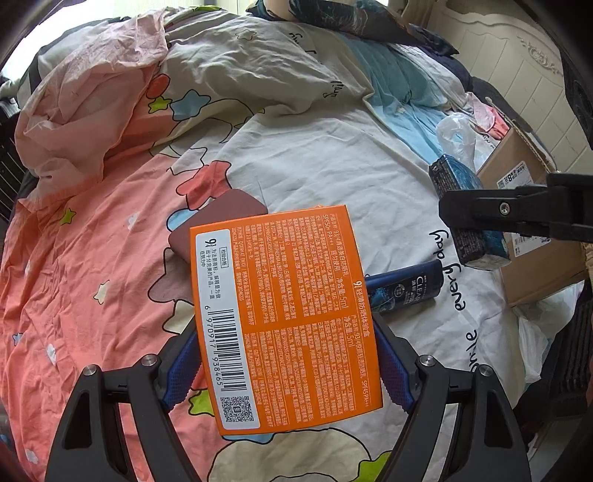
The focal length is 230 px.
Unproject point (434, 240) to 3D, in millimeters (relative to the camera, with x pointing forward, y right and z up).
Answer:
(253, 190, 18)

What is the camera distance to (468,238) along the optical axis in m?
0.083

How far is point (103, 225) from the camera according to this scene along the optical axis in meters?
0.235

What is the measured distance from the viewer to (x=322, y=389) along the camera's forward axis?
3.26 inches

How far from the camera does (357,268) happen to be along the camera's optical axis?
0.097 m

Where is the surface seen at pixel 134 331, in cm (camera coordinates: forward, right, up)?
(19.1, -16.1, -8.1)

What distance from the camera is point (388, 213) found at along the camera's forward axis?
0.268m

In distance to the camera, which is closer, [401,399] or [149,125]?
[401,399]

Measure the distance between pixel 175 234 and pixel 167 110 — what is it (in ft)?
0.735

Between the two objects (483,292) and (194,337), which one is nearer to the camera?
(194,337)

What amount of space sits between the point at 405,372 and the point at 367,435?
6.87 inches

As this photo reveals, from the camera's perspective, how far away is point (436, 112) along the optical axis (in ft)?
1.358

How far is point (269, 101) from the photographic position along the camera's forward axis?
12.74 inches

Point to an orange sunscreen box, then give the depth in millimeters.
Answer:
(285, 319), 91 millimeters

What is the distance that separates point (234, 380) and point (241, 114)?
0.395m

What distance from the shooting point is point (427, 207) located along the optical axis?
27.9 centimetres

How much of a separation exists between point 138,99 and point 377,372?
0.428 metres

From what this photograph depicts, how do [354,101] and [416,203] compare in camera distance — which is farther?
[354,101]
